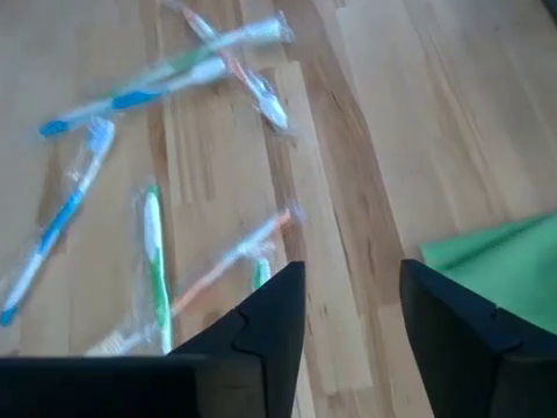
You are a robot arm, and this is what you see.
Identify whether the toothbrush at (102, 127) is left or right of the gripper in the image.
left
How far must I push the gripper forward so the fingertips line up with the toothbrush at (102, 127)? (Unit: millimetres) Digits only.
247
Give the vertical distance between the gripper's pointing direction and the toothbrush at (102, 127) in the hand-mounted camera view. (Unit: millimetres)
up 6
